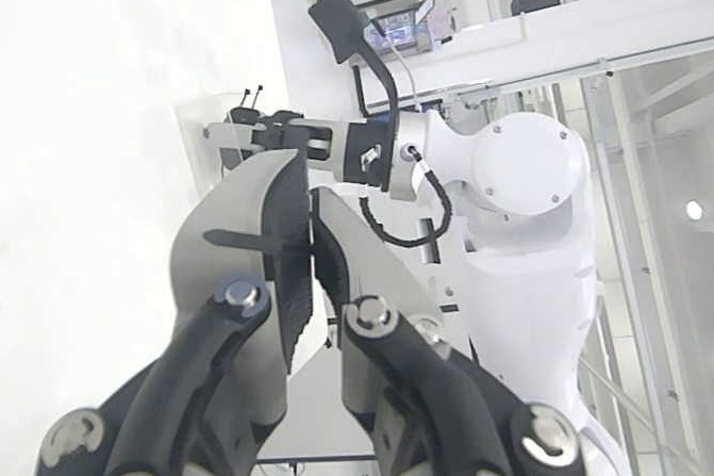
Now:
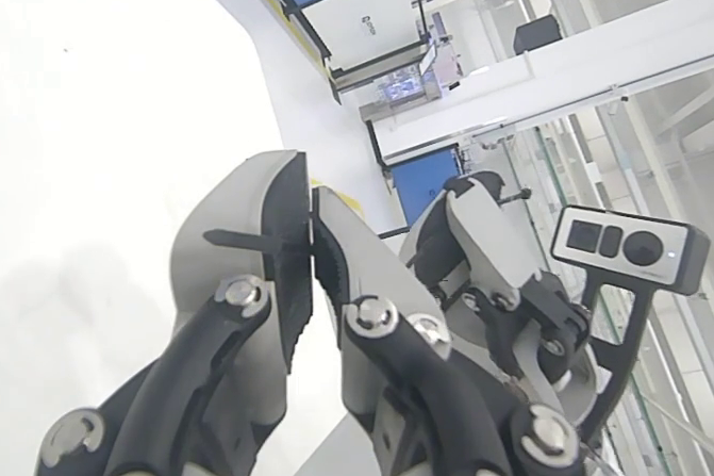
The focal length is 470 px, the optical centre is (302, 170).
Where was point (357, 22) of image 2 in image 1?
out of view
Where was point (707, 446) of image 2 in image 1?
[623, 402]
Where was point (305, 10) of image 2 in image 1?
out of view
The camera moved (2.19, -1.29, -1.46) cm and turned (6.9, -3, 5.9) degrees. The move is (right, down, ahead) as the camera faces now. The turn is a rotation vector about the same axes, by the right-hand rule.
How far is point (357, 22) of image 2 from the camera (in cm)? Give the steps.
Same point in image 1: out of view, so can't triangulate
Depth ≈ 292.4 cm
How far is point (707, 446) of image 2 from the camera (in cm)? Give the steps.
Same point in image 1: (623, 402)
Lens distortion: small
Without the rotation = (623, 402) rotated by (-6.9, 3, -5.9) degrees = (713, 448)
Shift in x = 713 - 707 = 6 px, too small to triangulate
Depth ≈ 395.6 cm
